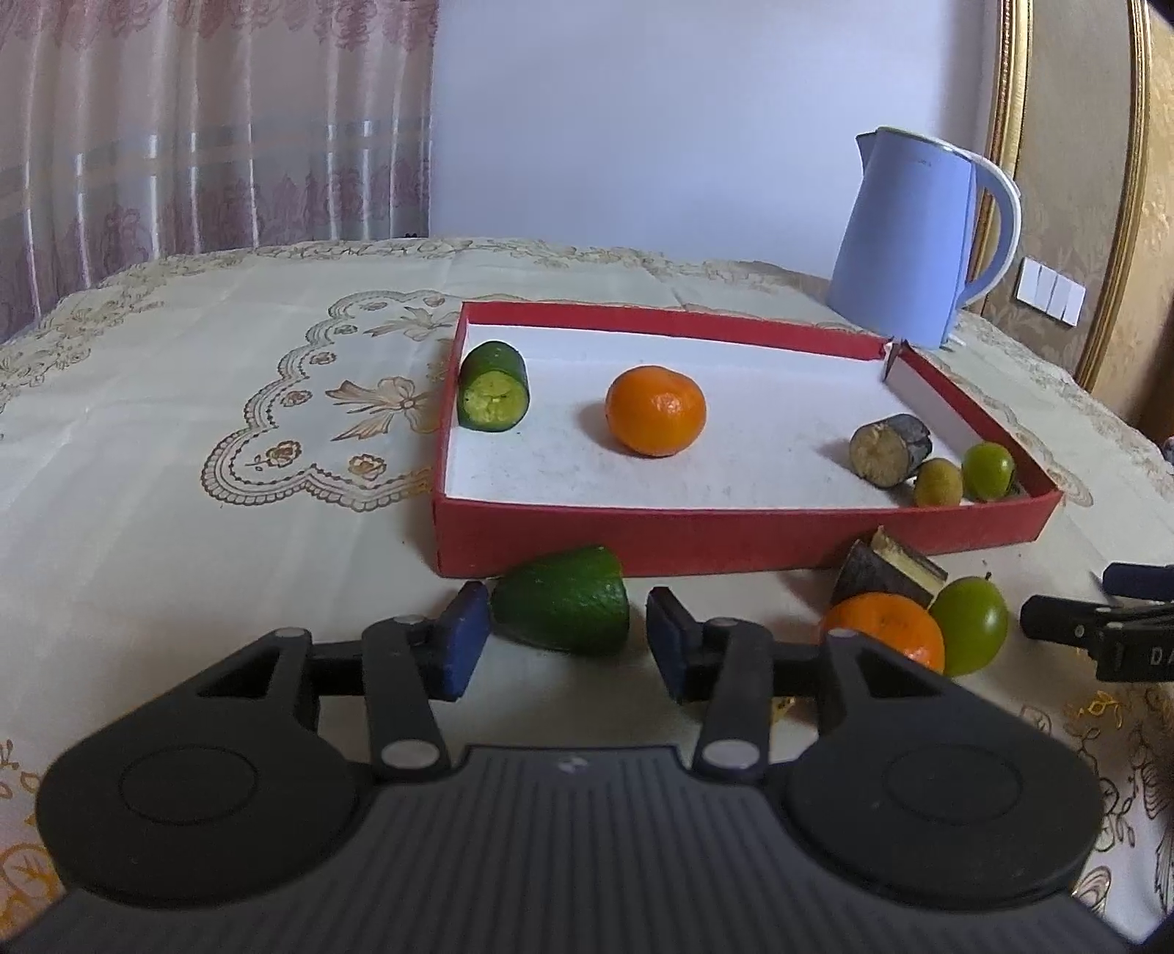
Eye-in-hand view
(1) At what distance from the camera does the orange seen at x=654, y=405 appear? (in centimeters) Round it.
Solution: 23 cm
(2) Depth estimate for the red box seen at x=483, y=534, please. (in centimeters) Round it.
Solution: 17 cm
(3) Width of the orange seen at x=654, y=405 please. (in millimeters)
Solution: 44 mm
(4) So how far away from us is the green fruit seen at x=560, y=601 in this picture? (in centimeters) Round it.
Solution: 14 cm
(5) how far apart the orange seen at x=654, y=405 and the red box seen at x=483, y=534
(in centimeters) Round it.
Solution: 10 cm
